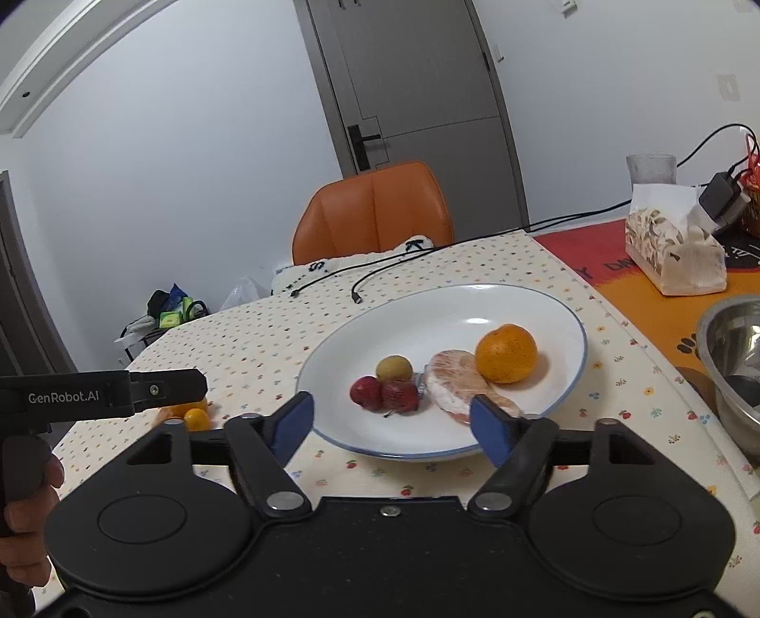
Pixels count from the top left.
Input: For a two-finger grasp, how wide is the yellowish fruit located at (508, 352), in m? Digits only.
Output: 0.043
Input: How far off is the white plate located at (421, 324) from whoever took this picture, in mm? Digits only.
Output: 322
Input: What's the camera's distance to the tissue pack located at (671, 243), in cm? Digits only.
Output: 25.5
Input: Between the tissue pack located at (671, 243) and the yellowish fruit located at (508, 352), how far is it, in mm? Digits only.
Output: 216
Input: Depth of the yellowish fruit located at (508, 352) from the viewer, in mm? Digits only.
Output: 218
